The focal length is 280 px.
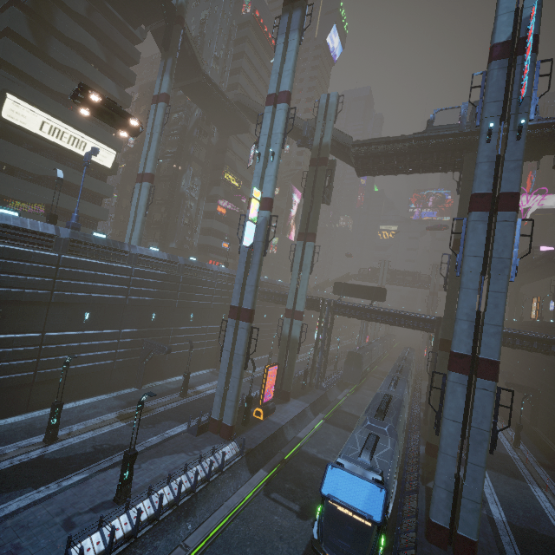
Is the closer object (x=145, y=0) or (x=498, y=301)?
(x=498, y=301)

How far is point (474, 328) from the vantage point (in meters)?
15.4

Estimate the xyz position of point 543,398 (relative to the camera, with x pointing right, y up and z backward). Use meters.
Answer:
(34.12, -15.53, -35.62)

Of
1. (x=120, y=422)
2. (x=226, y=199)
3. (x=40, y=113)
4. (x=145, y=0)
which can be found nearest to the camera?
(x=120, y=422)

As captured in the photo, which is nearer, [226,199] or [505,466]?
[505,466]

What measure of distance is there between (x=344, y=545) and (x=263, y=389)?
1492 cm

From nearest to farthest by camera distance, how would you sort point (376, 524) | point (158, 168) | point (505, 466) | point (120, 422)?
point (376, 524) → point (120, 422) → point (505, 466) → point (158, 168)

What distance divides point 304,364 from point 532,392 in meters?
31.4

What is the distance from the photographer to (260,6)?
174 ft

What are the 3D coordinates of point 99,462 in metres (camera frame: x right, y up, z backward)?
(-10.72, -11.13, -16.69)

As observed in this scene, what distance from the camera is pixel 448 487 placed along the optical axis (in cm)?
1465

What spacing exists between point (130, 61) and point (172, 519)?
47770mm

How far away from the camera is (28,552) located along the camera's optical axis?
36.2 ft

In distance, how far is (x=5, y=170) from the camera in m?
27.3

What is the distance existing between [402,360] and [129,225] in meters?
39.8

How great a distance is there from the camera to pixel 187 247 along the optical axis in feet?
151

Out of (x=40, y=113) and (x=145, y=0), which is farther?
(x=145, y=0)

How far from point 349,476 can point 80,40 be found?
4608 centimetres

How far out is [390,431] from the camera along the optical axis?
725 inches

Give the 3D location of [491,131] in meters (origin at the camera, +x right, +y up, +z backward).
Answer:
(12.06, 8.24, -15.66)

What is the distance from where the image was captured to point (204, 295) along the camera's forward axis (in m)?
35.2

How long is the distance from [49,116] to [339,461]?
39.1 m

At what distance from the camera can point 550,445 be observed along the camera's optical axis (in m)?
31.0
